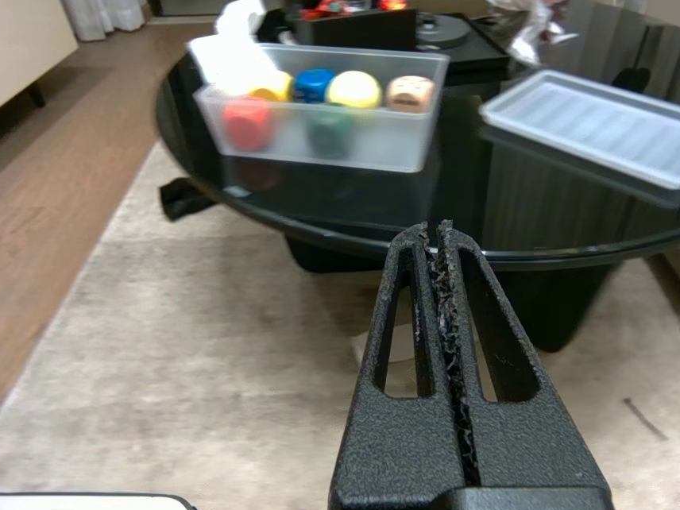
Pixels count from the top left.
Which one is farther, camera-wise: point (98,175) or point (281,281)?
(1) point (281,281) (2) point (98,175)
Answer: (2) point (98,175)
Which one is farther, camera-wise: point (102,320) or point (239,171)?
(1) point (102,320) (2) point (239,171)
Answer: (1) point (102,320)
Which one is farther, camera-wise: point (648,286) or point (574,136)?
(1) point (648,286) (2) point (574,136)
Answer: (1) point (648,286)
